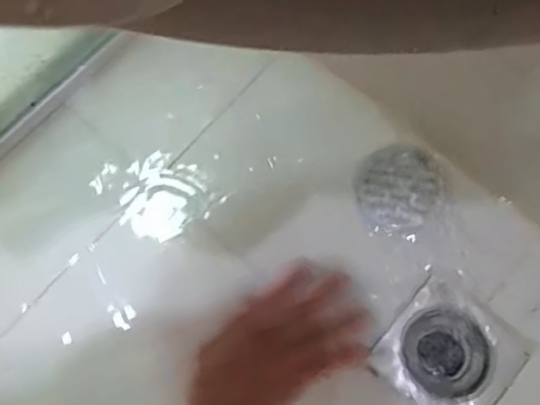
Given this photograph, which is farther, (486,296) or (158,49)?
(158,49)

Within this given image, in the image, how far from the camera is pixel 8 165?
0.54 meters

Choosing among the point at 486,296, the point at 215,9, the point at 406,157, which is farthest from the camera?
the point at 406,157

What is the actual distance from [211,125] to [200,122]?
11 millimetres

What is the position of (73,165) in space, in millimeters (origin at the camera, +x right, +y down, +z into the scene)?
(-189, -36, 546)

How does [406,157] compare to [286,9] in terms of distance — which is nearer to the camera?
[286,9]

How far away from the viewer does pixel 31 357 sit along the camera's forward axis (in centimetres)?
49.8

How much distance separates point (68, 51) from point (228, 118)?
161 mm

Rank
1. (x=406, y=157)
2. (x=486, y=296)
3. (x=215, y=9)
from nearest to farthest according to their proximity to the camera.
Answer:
(x=215, y=9) < (x=486, y=296) < (x=406, y=157)

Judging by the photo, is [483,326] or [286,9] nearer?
[286,9]

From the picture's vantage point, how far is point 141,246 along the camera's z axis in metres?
0.53

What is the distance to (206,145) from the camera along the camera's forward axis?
554 millimetres

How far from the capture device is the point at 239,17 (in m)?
0.30

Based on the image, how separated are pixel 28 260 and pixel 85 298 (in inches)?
2.54

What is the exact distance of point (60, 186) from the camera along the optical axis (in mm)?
541

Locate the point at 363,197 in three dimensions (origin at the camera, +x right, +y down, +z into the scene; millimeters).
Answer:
(85, -5, 518)

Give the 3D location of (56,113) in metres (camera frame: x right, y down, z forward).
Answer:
(-0.207, -0.087, 0.551)

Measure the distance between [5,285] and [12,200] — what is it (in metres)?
0.08

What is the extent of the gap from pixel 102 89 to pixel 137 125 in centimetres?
4.9

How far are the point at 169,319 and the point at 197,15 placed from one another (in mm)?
299

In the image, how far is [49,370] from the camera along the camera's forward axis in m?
0.49

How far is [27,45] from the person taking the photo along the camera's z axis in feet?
1.58

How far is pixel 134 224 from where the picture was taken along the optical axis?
21.13 inches
